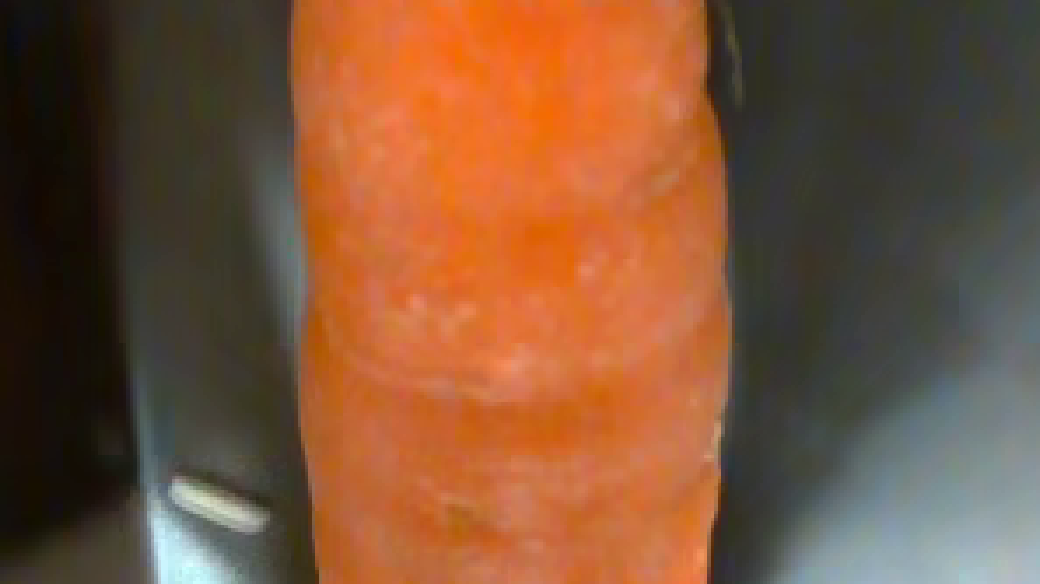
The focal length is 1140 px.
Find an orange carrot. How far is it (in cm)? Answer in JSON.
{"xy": [505, 141], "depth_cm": 5.3}
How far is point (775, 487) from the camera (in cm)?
8.4
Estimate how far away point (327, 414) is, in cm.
6.3
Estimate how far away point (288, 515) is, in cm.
8.5
